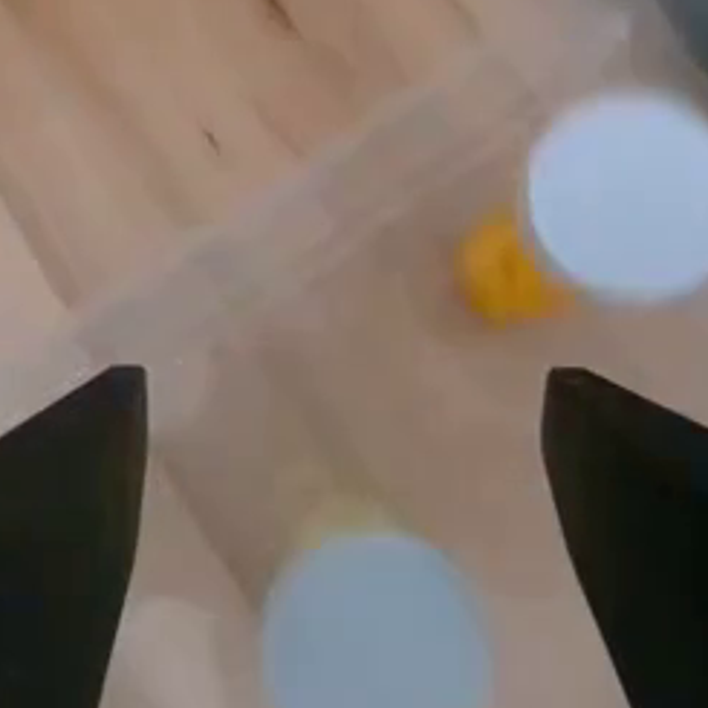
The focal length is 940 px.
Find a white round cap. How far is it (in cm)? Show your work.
Location: (631, 174)
Edges: (634, 91), (634, 301)
Span in the image = 301 - 91 = 210 px
Physical span ≈ 2.5 cm
Depth = focal length × physical span / span in the image = 940 × 2.5 / 210 = 11.2 cm
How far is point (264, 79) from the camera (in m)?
0.18
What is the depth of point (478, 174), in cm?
18.0
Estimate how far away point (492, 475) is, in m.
0.17
